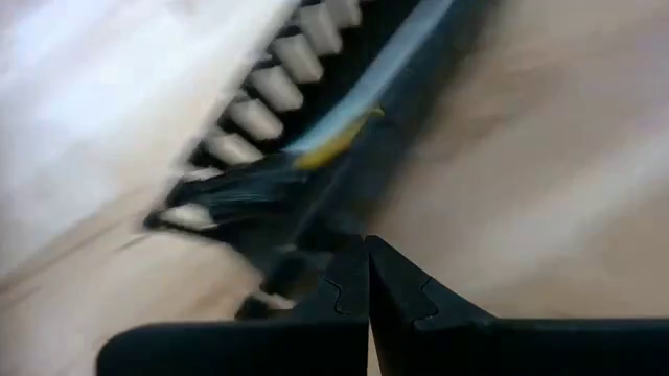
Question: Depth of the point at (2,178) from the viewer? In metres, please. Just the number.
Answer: 0.185

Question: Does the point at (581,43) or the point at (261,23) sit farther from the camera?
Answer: point at (261,23)

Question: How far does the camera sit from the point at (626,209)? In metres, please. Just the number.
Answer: 0.119

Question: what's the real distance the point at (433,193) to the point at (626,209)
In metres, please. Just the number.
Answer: 0.067

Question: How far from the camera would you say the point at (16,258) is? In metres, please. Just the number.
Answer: 0.169

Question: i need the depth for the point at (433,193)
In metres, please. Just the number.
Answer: 0.135

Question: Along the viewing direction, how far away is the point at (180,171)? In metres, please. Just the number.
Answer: 0.162

